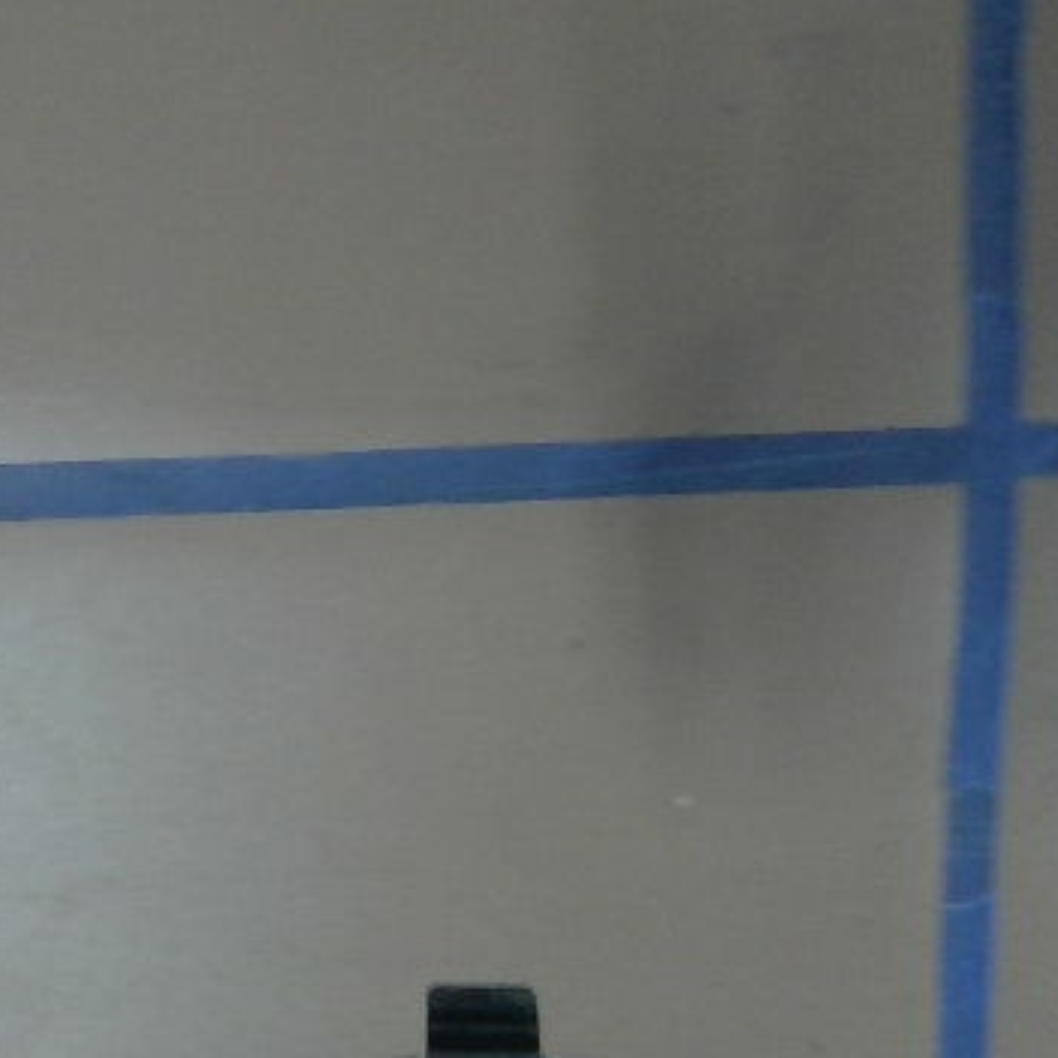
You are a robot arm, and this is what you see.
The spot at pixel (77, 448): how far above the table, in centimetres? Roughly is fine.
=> It's 0 cm up.
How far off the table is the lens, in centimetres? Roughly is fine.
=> It's 24 cm up.
